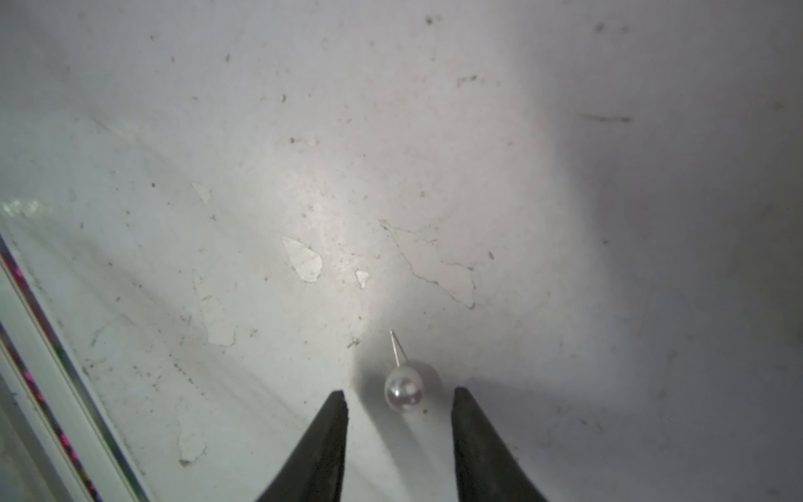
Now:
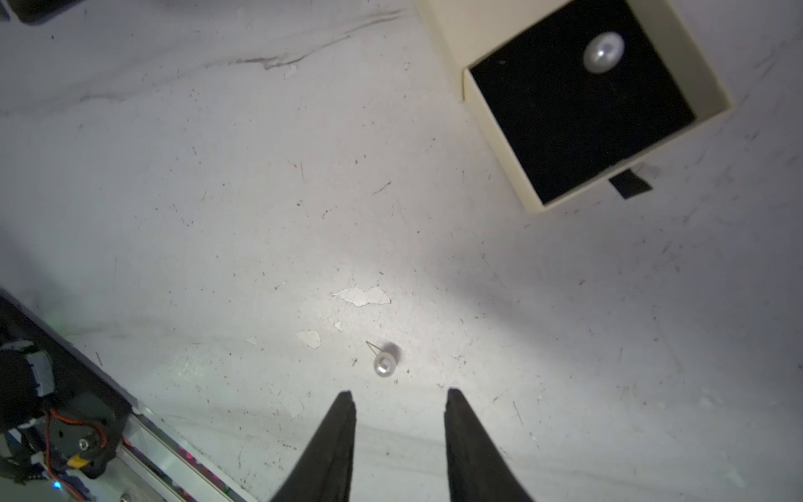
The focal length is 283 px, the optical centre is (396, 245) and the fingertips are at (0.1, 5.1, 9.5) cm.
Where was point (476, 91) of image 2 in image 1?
out of view
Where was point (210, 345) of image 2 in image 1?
[125, 146]
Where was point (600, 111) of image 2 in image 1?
out of view
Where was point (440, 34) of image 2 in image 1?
out of view
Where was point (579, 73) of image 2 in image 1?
out of view
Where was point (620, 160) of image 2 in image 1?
out of view
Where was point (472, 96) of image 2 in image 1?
out of view
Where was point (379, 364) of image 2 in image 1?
[399, 384]
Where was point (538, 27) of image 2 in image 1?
out of view
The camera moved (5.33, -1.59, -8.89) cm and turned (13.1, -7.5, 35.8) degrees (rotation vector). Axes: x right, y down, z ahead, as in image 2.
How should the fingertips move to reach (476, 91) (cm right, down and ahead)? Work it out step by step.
In image 1: out of view, so can't triangulate
Estimated depth ≈ 12.4 cm
Right of the camera ≈ 3.5 cm
Down from the camera ≈ -6.3 cm
Offset = (right, down, depth) - fingertips = (3.5, -6.3, 12.4) - (0.1, 5.1, 9.5) = (3.4, -11.4, 2.9) cm
Between the fingers? no
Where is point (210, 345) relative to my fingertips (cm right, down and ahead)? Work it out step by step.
In image 1: (125, 146)
Lens distortion: small, but non-square pixels can throw off triangulation
Estimated depth ≈ 21.1 cm
Right of the camera ≈ -13.9 cm
Down from the camera ≈ 7.0 cm
Offset = (right, down, depth) - fingertips = (-13.9, 7.0, 21.1) - (0.1, 5.1, 9.5) = (-14.0, 1.9, 11.6) cm
Between the fingers? no
